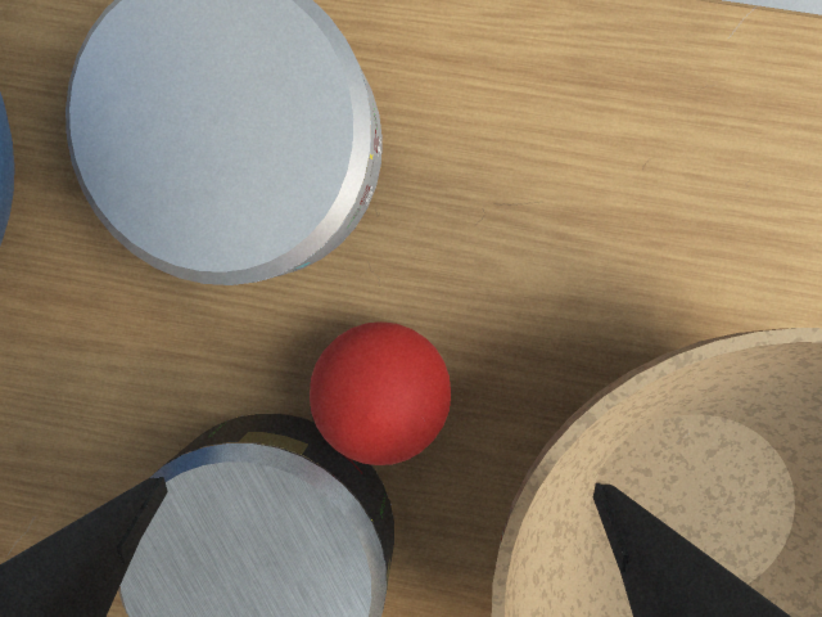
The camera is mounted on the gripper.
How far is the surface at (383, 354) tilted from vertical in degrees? 42
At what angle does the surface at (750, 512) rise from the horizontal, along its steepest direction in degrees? 0
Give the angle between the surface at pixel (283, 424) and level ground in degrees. 90
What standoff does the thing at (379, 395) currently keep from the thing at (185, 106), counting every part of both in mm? 23
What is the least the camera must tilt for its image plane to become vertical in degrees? 81
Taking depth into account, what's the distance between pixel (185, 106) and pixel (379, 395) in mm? 92
